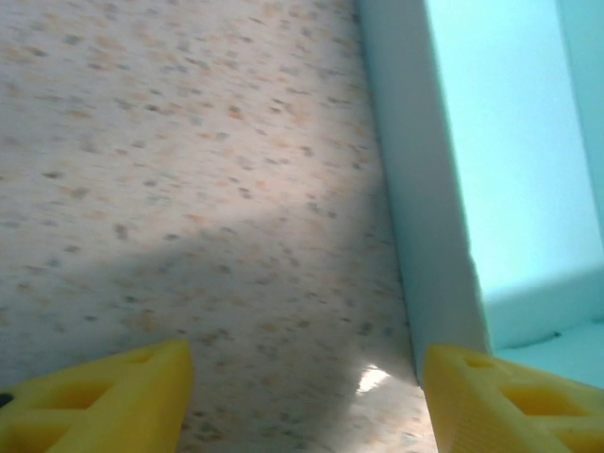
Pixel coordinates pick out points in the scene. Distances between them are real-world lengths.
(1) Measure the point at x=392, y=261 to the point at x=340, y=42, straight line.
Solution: 3.0 in
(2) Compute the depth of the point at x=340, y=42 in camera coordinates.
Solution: 4.9 in
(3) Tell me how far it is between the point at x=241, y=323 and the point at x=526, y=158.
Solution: 5.1 in
